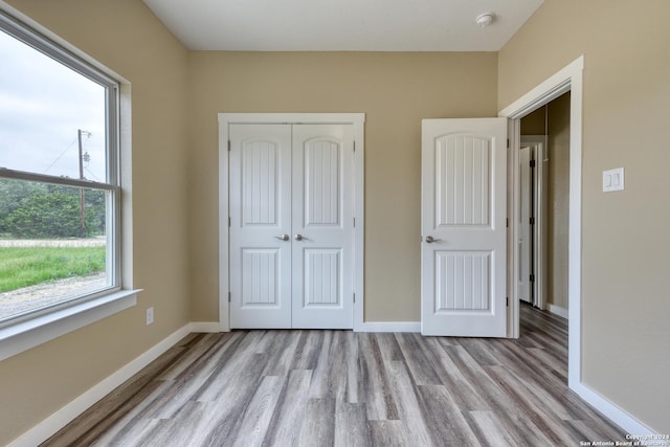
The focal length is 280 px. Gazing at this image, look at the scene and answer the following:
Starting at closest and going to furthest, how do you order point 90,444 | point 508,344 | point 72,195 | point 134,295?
point 90,444 < point 72,195 < point 134,295 < point 508,344

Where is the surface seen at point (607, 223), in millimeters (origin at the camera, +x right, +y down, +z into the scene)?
(1503, 0, 1524)

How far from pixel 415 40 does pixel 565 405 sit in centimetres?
287

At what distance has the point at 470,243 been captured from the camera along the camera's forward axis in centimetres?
247

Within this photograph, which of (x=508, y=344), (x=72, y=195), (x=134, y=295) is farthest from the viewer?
(x=508, y=344)

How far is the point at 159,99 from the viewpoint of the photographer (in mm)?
2232

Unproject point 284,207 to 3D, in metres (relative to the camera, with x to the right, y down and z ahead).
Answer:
(-0.48, -0.15, 2.63)

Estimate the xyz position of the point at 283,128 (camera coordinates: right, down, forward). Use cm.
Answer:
(-49, -90, 262)

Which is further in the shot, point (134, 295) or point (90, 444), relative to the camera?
point (134, 295)

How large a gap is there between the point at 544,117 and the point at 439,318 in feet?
9.01

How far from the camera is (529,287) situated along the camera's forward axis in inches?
135

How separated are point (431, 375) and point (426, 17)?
8.76 feet

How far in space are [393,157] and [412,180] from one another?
29 cm

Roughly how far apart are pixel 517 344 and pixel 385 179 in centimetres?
184

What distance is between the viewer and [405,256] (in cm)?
264

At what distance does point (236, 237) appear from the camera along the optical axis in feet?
8.68

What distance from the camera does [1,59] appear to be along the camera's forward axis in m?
1.26

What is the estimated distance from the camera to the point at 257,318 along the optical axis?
2.66 meters

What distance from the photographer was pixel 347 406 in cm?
159

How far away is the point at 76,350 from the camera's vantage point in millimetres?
1514

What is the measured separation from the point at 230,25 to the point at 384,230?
219cm

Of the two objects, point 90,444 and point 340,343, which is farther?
point 340,343

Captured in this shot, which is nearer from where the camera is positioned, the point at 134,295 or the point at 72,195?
the point at 72,195
